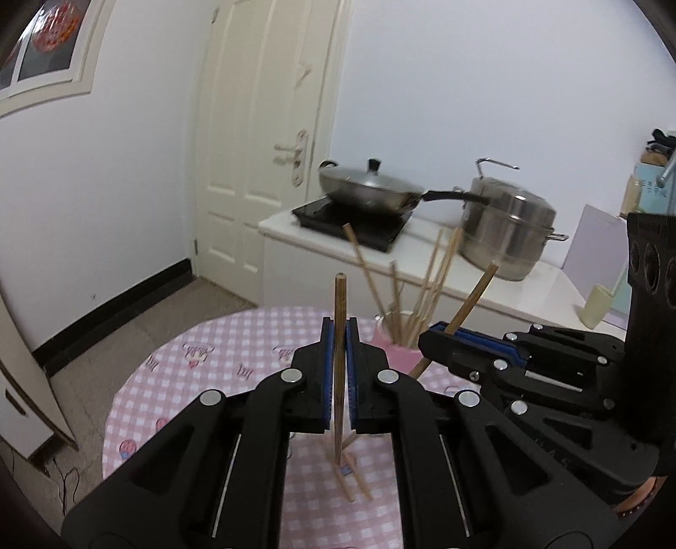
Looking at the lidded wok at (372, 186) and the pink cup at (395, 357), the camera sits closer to the pink cup.
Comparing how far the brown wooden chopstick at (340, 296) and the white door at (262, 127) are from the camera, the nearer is the brown wooden chopstick.
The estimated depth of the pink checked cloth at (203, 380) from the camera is 0.306 m.
